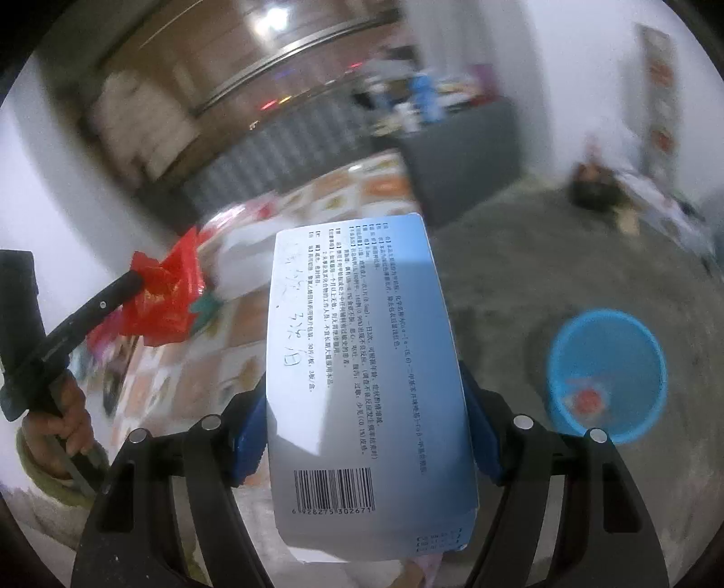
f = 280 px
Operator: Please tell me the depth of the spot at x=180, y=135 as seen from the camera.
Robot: Its depth is about 1399 millimetres.
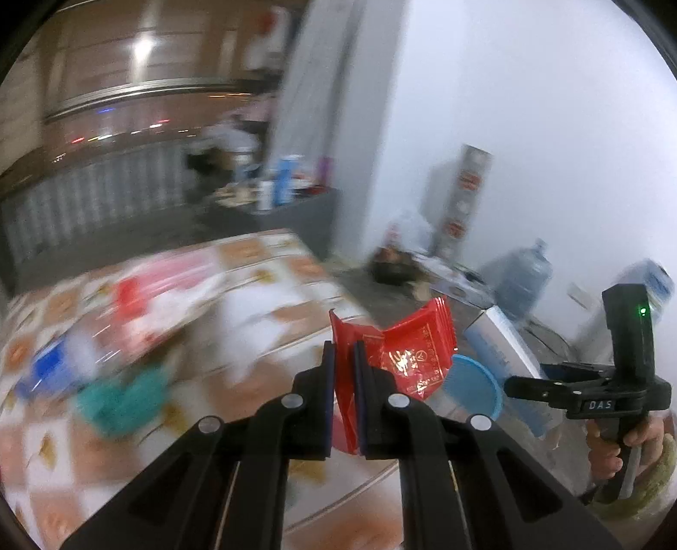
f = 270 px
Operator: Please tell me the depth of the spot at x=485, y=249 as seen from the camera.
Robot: Its depth is about 1383 millimetres.
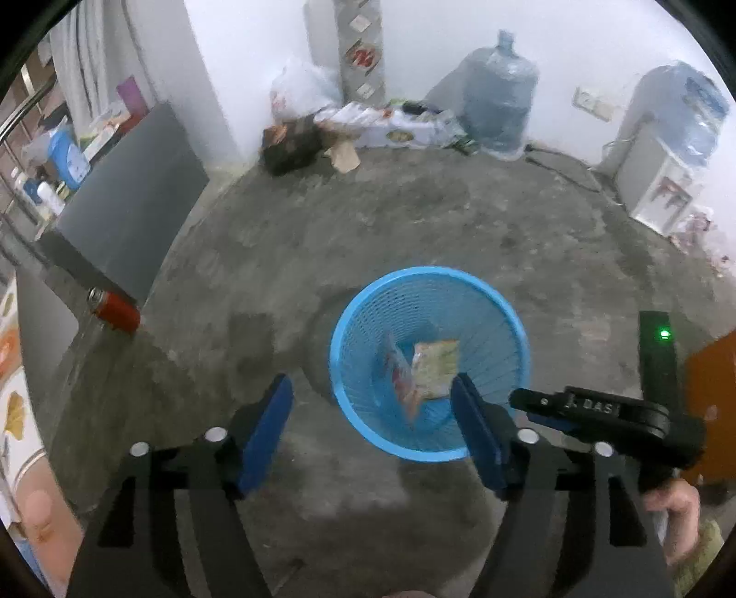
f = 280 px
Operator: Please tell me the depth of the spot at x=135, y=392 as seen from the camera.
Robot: Its depth is about 504 millimetres.
